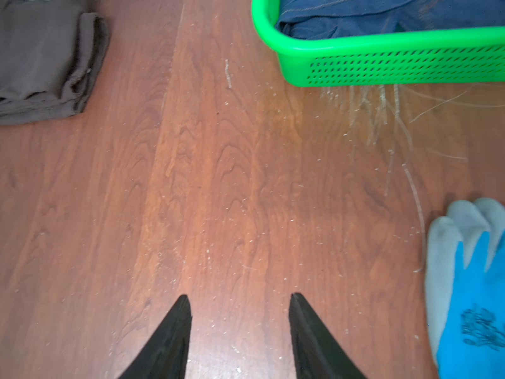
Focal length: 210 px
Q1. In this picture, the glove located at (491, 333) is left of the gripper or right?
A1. right

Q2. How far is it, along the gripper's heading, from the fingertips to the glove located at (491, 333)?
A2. 5.7 centimetres

